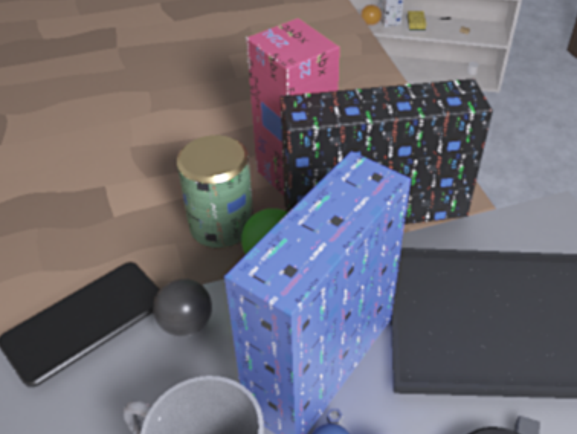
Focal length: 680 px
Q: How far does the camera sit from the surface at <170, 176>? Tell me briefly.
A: The surface at <170, 176> is at a depth of 0.859m.
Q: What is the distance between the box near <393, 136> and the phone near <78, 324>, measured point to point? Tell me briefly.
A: The distance separating the box near <393, 136> and the phone near <78, 324> is roughly 0.366m.
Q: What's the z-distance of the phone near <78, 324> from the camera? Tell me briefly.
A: From where the picture was taken, the phone near <78, 324> is about 0.699m away.
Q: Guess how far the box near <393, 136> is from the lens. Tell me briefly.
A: The distance from the camera to the box near <393, 136> is 0.684m.
